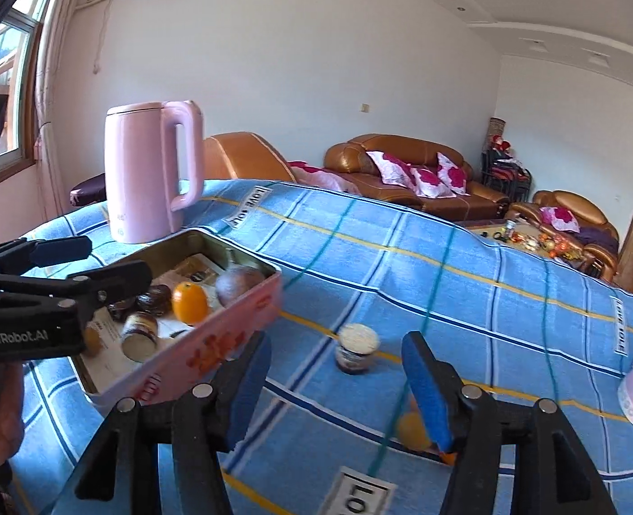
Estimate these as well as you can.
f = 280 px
Q1. How far does the camera sit from point [555, 139]? A rough figure will do.
A1. It's 2498 mm away.

Q2. Measure the purple round fruit @ [237, 284] to point [474, 298], straight line. A rough figure will do.
A2. The distance is about 267 mm.

Q3. closer to camera: the pink kettle @ [152, 170] or the pink metal tray @ [224, 337]?
A3. Going with the pink metal tray.

Q4. Figure out whether the purple round fruit @ [237, 284] or point [396, 82] is nearer the camera.
A4. It looks like the purple round fruit @ [237, 284] is nearer.

